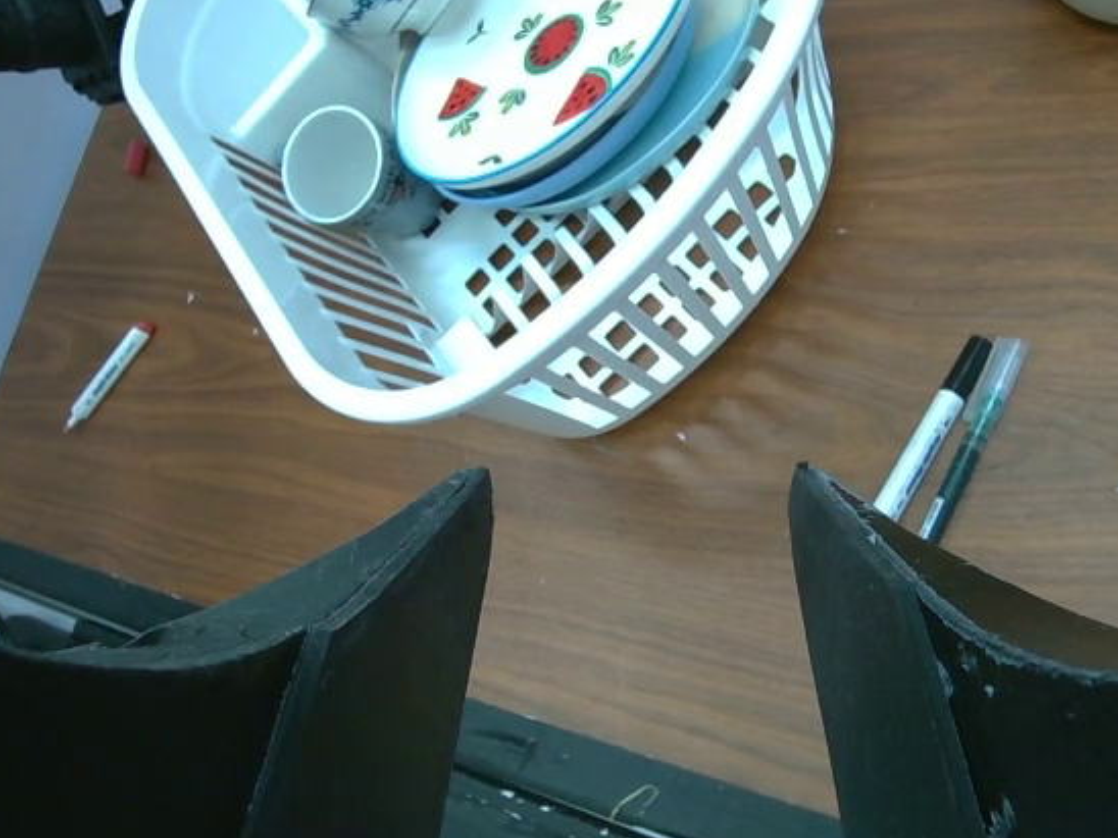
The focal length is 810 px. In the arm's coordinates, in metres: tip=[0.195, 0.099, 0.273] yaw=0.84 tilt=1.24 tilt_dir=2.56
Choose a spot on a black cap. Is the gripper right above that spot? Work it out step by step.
Black cap: pixel (968, 365)
Going straight down, the gripper lands at: (866, 589)
Error right in the picture ≈ 0.058 m
Error up in the picture ≈ 0.099 m
Picture right, in the arm's axes = (cos(yaw), sin(yaw)) = (cos(0.84), sin(0.84)) = (0.667, 0.745)
Picture up, in the arm's axes = (-sin(yaw), cos(yaw)) = (-0.745, 0.667)
Move = error right · picture right + error up · picture up = 0.058 · (0.667, 0.745) + 0.099 · (-0.745, 0.667) = (-0.035, 0.109) m
Target = tip + move = (0.195, 0.099) + (-0.035, 0.109) = (0.160, 0.208) m
Distance to move = √((-0.035)² + 0.109²) = 0.114 m
Lined up (within 0.02 m)? 0.114 ≥ 0.02, so no
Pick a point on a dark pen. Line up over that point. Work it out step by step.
Dark pen: pixel (978, 433)
Going straight down, the gripper lands at: (866, 589)
Error right in the picture ≈ 0.058 m
Error up in the picture ≈ 0.067 m
Picture right, in the arm's axes = (cos(yaw), sin(yaw)) = (cos(0.84), sin(0.84)) = (0.667, 0.745)
Picture up, in the arm's axes = (-sin(yaw), cos(yaw)) = (-0.745, 0.667)
Move = error right · picture right + error up · picture up = 0.058 · (0.667, 0.745) + 0.067 · (-0.745, 0.667) = (-0.011, 0.088) m
Target = tip + move = (0.195, 0.099) + (-0.011, 0.088) = (0.184, 0.187) m
Distance to move = √((-0.011)² + 0.088²) = 0.089 m
Lined up to begin with (within 0.02 m)? 0.089 ≥ 0.02, so no
